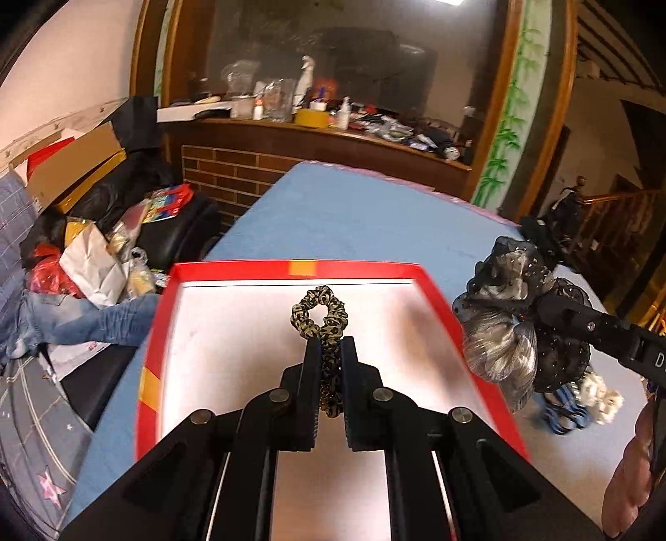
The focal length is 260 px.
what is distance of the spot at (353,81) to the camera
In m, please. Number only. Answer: 0.712
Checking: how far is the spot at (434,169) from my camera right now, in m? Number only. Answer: 0.716
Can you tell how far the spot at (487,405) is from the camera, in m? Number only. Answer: 0.176
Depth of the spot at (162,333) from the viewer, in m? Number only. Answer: 0.163
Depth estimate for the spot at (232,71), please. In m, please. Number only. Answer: 0.758
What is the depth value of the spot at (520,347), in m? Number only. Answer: 0.113
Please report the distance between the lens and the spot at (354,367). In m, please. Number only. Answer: 0.094
